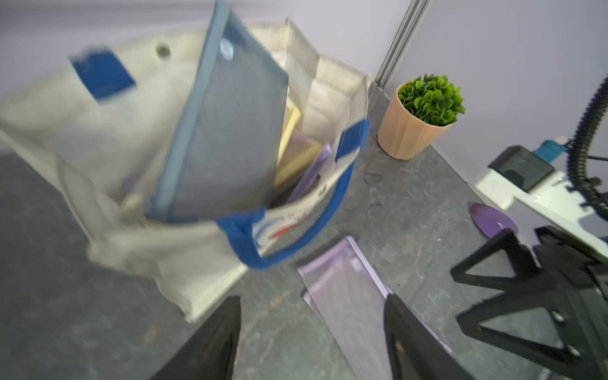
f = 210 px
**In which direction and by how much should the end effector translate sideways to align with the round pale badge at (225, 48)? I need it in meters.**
0.09 meters to the left, approximately.

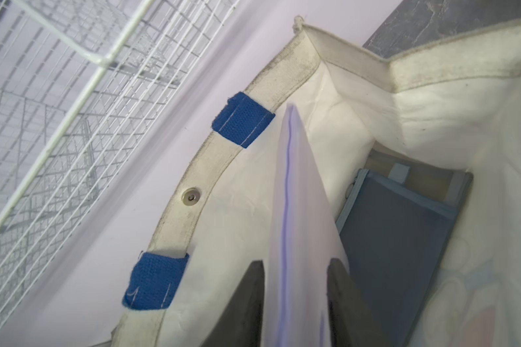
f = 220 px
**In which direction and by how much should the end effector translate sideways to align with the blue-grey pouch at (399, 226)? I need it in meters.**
0.13 meters to the right, approximately.

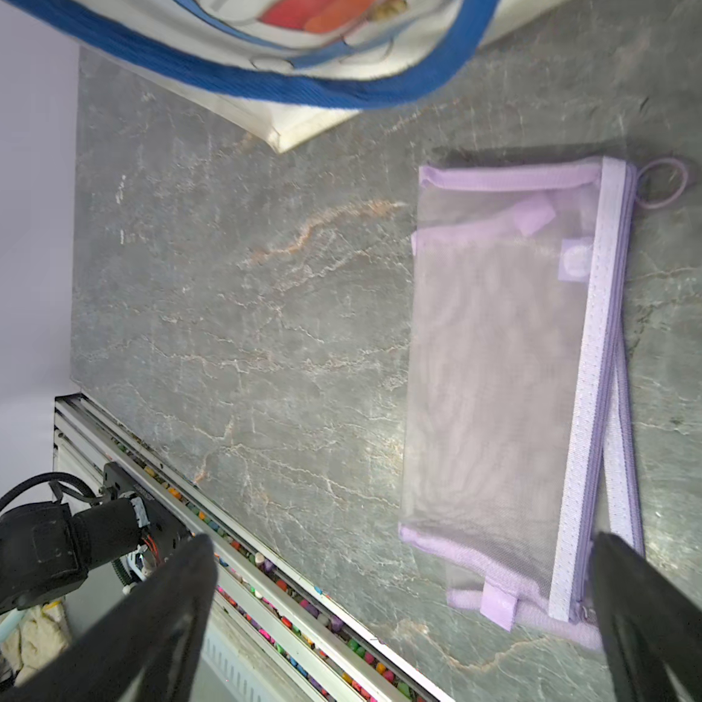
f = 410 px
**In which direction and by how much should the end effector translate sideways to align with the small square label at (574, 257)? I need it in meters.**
0.09 meters to the right, approximately.

